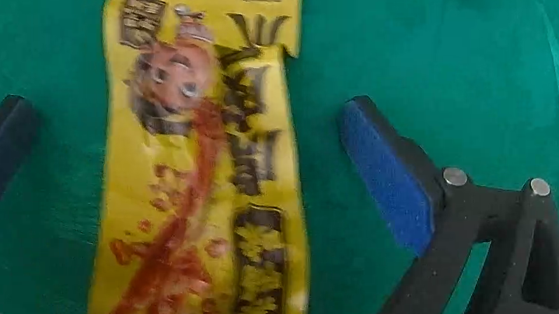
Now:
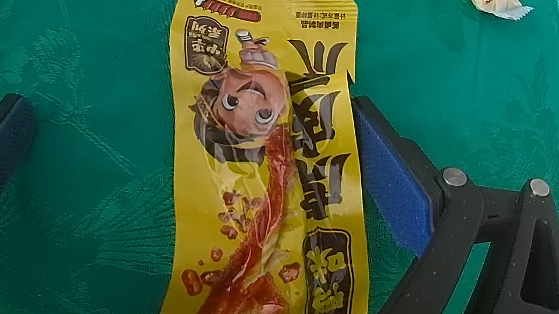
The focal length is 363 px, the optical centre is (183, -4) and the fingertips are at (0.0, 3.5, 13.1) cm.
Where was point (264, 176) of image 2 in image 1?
[191, 149]
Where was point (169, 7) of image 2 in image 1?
out of view
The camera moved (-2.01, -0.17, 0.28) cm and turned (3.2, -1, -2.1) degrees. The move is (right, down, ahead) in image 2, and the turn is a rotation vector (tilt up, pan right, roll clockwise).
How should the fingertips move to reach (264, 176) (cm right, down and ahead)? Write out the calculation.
Match in image 1: (191, 149)
Lens distortion: too large to triangulate
Depth ≈ 9.1 cm
Right of the camera ≈ 2.3 cm
Down from the camera ≈ 5.1 cm
Offset = (right, down, depth) − fingertips = (2.3, 5.1, 9.1) − (0.0, 3.5, 13.1) = (2.3, 1.6, -4.0) cm
Between the fingers? maybe
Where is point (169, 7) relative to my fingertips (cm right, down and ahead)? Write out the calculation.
Match in image 1: out of view, so can't triangulate
Depth ≈ 13.7 cm
Right of the camera = (x − centre x) × depth ÷ focal length = (169 − 183) × 13.7 ÷ 363 = -0.5 cm
Down from the camera = (y − centre y) × depth ÷ focal length = (7 − (-4)) × 13.7 ÷ 363 = 0.4 cm
Offset = (right, down, depth) − fingertips = (-0.5, 0.4, 13.7) − (0.0, 3.5, 13.1) = (-0.5, -3.1, 0.6) cm
Between the fingers? no
